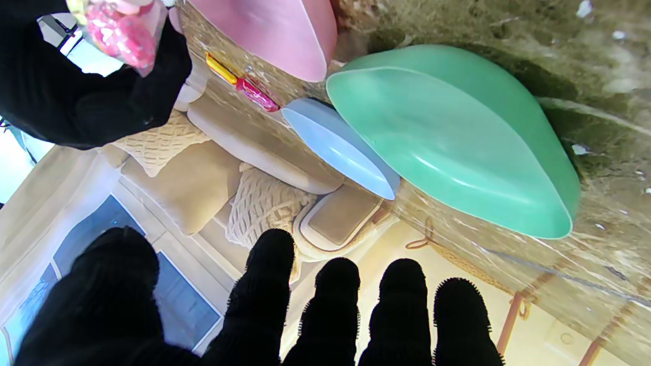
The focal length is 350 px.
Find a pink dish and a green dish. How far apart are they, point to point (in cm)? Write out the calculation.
Pink dish: at (269, 11), depth ≈ 20.6 cm
Green dish: at (448, 118), depth ≈ 18.4 cm
Difference across the image ≈ 12.0 cm
Depth difference = 20.6 - 18.4 = 2.2 cm
Distance = √(difference across the image² + depth difference²) = √(12.0² + 2.2²) = 12.2 cm
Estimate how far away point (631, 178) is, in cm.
13.7
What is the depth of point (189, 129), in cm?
88.7
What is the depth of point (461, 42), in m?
0.136
